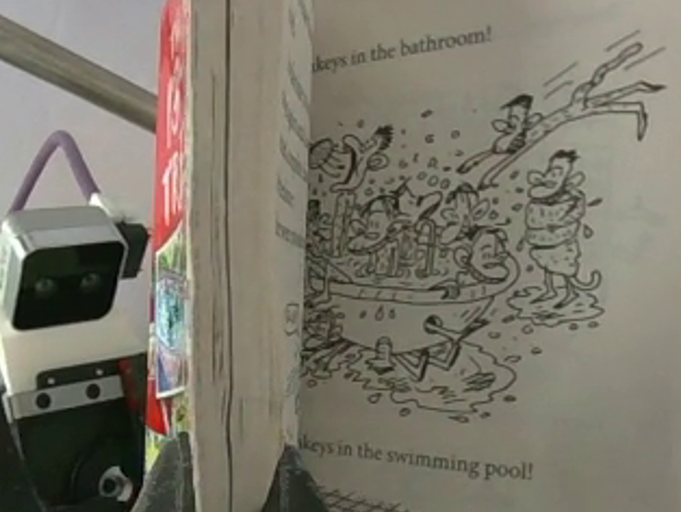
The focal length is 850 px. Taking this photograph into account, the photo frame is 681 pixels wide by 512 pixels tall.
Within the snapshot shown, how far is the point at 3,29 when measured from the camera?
53.2 centimetres

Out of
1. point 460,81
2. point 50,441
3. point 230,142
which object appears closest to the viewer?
point 230,142

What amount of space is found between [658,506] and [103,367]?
223mm

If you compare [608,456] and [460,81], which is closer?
[608,456]

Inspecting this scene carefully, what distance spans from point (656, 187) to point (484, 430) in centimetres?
5.2

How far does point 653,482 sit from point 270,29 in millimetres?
98

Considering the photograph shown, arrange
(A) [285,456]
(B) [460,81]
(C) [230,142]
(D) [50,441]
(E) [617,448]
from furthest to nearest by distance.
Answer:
(D) [50,441]
(B) [460,81]
(E) [617,448]
(A) [285,456]
(C) [230,142]

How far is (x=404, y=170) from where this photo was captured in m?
0.179

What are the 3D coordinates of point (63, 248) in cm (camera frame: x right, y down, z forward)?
(-9.8, -0.3, 29.4)

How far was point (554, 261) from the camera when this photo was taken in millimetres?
159

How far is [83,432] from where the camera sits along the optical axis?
1.009 ft

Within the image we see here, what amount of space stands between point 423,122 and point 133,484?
0.206m

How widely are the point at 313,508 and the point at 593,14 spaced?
0.345ft

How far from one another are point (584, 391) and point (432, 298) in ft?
0.114

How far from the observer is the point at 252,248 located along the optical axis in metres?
0.109

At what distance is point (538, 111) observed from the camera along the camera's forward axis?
164 millimetres

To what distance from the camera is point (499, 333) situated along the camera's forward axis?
162 mm

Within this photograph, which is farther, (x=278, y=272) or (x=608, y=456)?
(x=608, y=456)

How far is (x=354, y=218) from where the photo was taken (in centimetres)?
18.4

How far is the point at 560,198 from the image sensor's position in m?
0.160

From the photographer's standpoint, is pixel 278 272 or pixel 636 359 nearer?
pixel 278 272

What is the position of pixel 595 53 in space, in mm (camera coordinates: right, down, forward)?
(45, -36, 160)

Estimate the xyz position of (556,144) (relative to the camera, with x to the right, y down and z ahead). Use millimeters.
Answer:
(39, -20, 162)
